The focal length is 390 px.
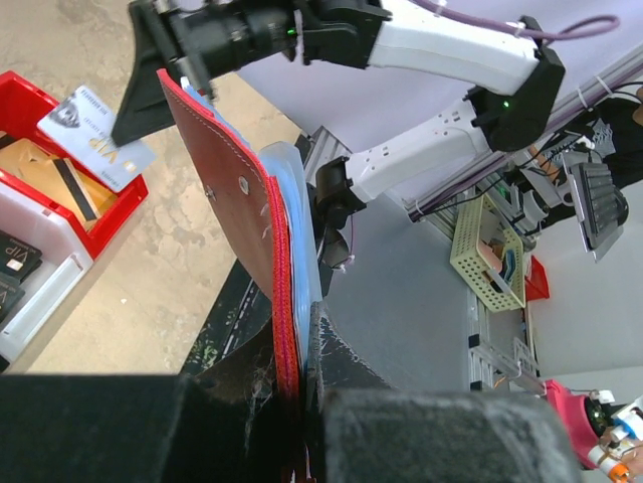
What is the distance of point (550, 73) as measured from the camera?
41.2cm

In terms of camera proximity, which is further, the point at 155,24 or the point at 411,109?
the point at 411,109

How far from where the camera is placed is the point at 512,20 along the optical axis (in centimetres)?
66.0

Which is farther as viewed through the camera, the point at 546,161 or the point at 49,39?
the point at 546,161

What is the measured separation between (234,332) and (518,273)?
804 millimetres

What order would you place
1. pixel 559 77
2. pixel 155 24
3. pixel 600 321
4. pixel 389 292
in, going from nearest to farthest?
pixel 155 24 → pixel 559 77 → pixel 389 292 → pixel 600 321

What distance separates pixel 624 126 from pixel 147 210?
174.7 centimetres

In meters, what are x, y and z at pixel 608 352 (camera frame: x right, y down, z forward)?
(1.837, 0.701, 2.517)

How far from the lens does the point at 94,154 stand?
0.354m

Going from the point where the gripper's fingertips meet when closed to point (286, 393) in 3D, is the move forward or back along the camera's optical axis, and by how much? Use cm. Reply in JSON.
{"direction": "back", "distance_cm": 6.2}

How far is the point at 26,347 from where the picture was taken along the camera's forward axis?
0.362 metres

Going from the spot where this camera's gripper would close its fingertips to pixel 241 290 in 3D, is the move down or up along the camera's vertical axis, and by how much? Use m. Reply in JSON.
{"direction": "down", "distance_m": 0.041}

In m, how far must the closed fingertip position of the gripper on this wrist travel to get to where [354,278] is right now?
0.577

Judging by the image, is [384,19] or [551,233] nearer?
[384,19]

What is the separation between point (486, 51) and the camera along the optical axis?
1.305 feet

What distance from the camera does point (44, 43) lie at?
53.9 cm

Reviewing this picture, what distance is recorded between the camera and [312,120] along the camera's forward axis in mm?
878

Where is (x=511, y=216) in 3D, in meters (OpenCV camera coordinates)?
(0.681, -0.103, 1.429)

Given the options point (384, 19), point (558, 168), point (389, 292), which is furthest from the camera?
point (558, 168)

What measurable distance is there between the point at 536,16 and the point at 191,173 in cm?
62.6

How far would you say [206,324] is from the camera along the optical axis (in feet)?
1.671

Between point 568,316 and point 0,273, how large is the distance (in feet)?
10.996

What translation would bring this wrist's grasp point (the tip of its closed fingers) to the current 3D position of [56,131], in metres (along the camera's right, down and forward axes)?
(-0.225, -0.123, 0.186)

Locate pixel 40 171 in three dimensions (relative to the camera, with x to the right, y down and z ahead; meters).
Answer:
(-0.326, -0.084, 0.441)

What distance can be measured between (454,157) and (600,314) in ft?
9.359

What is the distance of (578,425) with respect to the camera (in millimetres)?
877

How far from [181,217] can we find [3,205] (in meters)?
0.212
